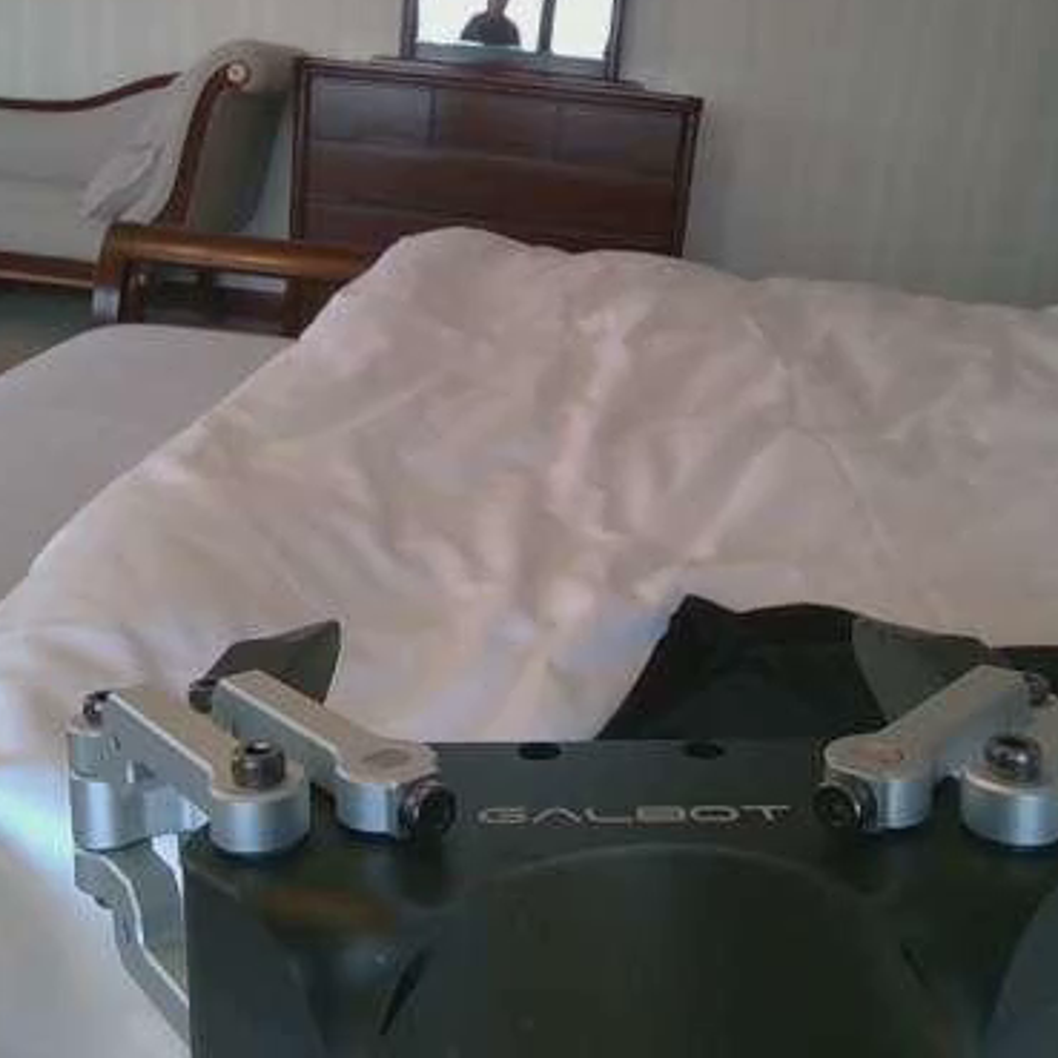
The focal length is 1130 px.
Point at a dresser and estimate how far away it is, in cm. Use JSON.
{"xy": [408, 147], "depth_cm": 318.7}
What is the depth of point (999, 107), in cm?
354.3
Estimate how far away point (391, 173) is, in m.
3.204
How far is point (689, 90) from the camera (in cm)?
356.6
